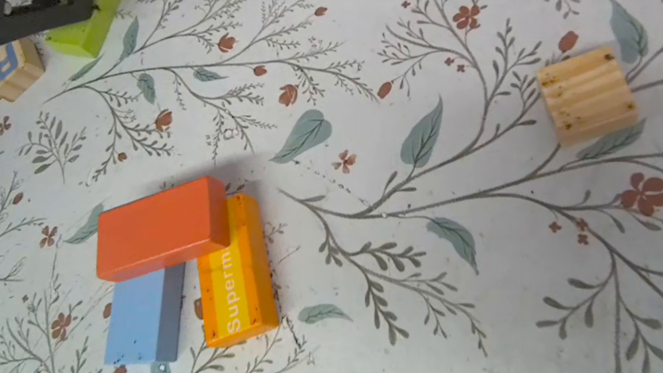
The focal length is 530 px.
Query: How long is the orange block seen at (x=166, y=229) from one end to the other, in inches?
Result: 2.5 in
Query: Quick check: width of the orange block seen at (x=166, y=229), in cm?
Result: 3.2 cm
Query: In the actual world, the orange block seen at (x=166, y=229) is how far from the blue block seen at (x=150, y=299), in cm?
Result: 3.4 cm
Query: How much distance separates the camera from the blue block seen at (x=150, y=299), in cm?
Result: 24.4 cm
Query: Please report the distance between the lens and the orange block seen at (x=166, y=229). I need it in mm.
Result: 236 mm
